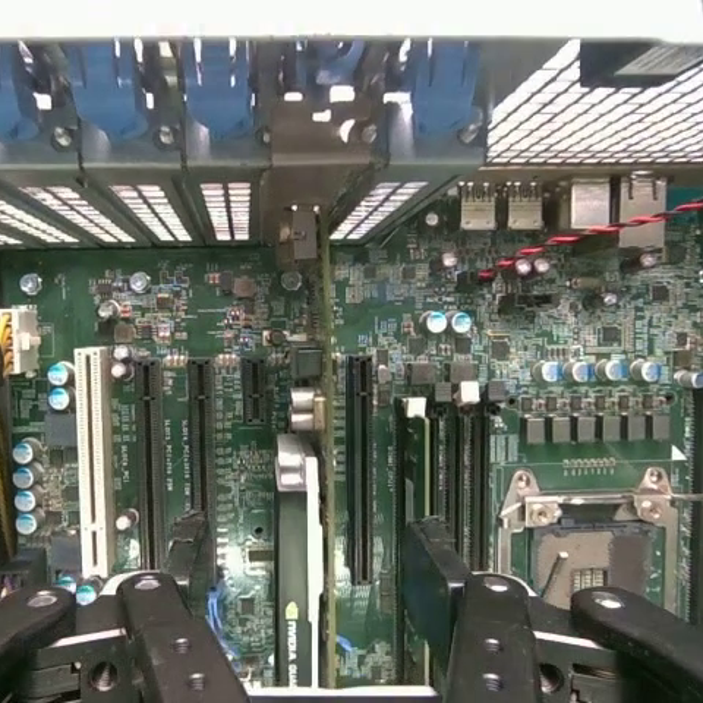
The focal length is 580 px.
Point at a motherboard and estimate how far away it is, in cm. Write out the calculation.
Location: (469, 381)
Edge pixels: (15, 461), (695, 423)
Span in pixels = √((695 − 15)² + (461 − 423)²) = 681 px
Physical span ≈ 27.3 cm
Depth = focal length × physical span / span in pixels = 580 × 27.3 / 681 = 23.3 cm
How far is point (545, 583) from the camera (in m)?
0.232
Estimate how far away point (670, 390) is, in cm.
23.4
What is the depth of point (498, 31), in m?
0.076
